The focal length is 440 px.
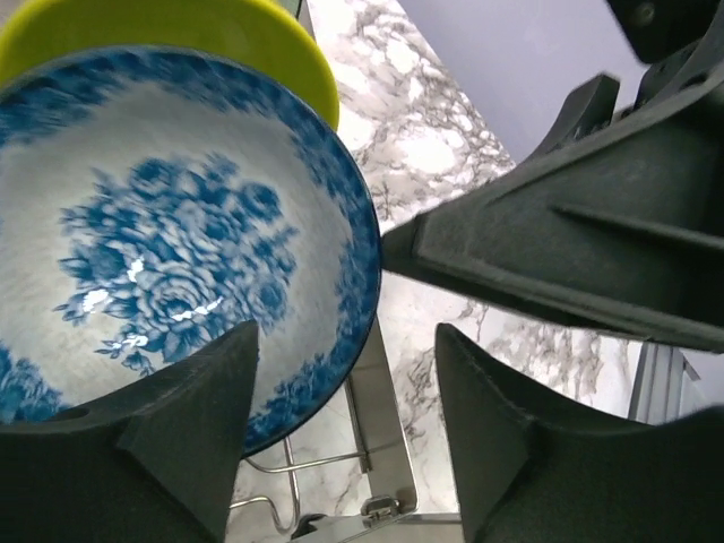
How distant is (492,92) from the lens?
1.705ft

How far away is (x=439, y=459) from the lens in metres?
0.283

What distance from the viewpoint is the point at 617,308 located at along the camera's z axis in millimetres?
105

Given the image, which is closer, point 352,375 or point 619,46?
point 352,375

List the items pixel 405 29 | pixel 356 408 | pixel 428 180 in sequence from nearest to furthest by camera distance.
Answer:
1. pixel 356 408
2. pixel 428 180
3. pixel 405 29

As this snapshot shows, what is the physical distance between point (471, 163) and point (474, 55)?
0.152 metres

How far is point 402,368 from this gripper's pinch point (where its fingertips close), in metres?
0.155

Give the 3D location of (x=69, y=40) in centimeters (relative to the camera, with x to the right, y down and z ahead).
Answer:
(-9.0, -7.2, 13.3)

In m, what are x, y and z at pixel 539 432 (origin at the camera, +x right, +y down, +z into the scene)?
(0.024, 0.022, 0.061)

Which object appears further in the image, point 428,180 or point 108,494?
point 428,180

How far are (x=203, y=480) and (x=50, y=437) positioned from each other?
0.053 meters

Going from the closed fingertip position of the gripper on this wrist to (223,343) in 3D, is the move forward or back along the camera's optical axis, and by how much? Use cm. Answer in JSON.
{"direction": "back", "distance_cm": 2.7}

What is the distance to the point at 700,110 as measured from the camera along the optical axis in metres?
0.110

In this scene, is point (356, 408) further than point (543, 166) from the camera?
Yes

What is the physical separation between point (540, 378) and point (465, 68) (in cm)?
36.5

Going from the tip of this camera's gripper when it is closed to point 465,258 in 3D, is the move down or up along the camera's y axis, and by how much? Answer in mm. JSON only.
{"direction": "up", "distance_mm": 23}

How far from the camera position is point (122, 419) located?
2.76 inches

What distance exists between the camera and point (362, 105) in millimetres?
386

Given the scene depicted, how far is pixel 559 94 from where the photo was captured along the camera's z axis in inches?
19.08

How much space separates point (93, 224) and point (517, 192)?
0.419 ft

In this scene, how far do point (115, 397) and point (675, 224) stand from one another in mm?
139

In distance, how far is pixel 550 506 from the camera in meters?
0.060

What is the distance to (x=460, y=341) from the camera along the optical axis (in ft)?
0.405

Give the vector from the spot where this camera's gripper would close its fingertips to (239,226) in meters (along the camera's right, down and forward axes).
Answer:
(-0.038, -0.036, 0.007)

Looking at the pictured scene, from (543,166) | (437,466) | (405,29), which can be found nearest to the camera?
(543,166)

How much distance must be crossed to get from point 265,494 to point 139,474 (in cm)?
15.9

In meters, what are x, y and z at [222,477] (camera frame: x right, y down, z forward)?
(-0.036, 0.051, 0.111)
